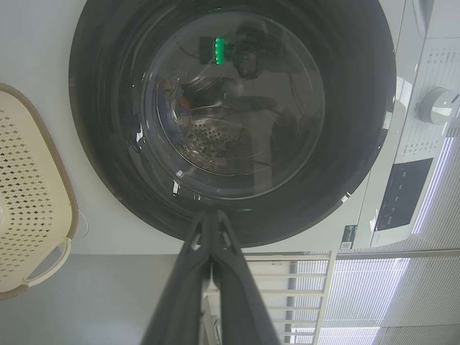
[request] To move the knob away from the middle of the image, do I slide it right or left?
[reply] right
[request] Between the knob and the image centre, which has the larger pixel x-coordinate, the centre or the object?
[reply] the object
